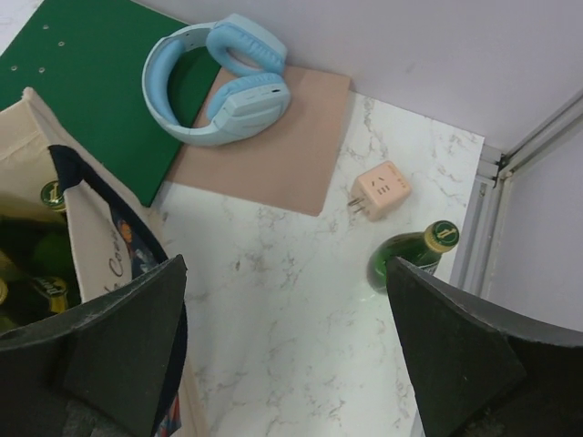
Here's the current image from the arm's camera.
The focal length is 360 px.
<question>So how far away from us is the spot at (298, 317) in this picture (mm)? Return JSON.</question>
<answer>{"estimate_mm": 467}</answer>
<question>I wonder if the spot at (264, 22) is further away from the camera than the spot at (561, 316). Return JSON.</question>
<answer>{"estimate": true}</answer>
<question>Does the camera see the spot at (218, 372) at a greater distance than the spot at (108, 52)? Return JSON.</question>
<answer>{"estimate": false}</answer>
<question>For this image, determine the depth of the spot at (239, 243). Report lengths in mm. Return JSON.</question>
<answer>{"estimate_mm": 499}</answer>
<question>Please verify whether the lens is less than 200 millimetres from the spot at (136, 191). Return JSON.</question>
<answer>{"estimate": false}</answer>
